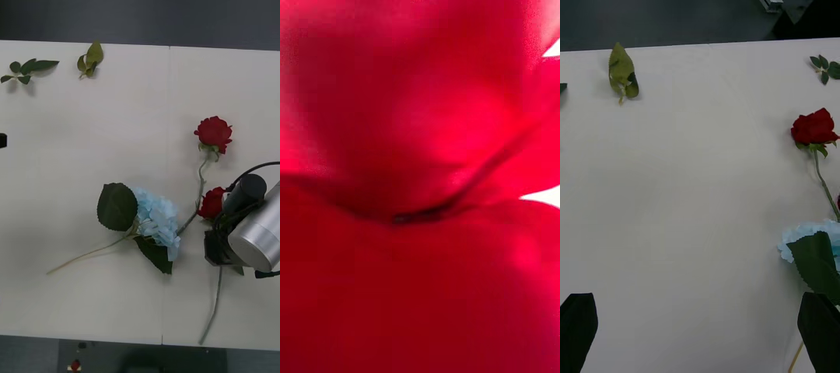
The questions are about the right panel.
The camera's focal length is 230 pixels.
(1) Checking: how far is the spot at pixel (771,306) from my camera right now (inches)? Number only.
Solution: 13.0
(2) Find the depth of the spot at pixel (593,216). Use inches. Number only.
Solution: 11.6
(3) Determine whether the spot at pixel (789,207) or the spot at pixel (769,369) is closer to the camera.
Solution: spot at pixel (769,369)
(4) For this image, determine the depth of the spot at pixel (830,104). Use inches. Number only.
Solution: 23.2
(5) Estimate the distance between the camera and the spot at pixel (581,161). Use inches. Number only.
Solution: 12.5
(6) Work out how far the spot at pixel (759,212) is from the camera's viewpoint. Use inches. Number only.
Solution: 15.2
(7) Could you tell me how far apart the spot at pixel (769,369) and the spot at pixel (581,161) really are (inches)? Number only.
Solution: 14.8
